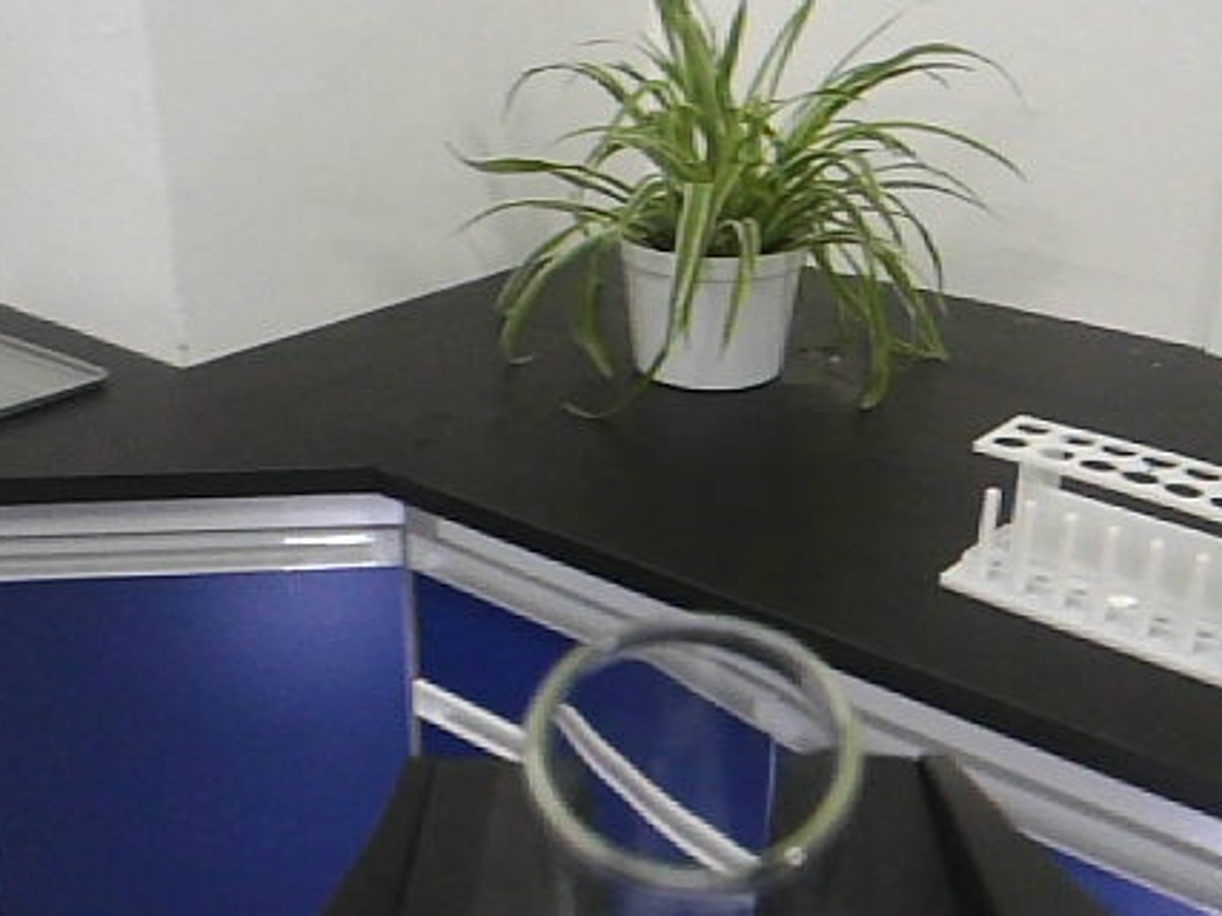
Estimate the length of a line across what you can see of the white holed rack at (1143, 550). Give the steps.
Physical span ≈ 13.2 cm
Endpoints: (1115, 647), (1173, 453)
Span in pixels = √((1173 - 1115)² + (647 - 453)²) = 202 px
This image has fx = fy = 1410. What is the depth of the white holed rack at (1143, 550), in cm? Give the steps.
Depth = focal length × physical span / span in pixels = 1410 × 13.2 / 202 = 92.1 cm
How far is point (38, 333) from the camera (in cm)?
135.0
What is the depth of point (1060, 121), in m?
1.431
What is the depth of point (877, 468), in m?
1.121
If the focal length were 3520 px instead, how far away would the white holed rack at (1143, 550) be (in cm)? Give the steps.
Depth = focal length × physical span / span in pixels = 3520 × 13.2 / 202 = 230.0 cm
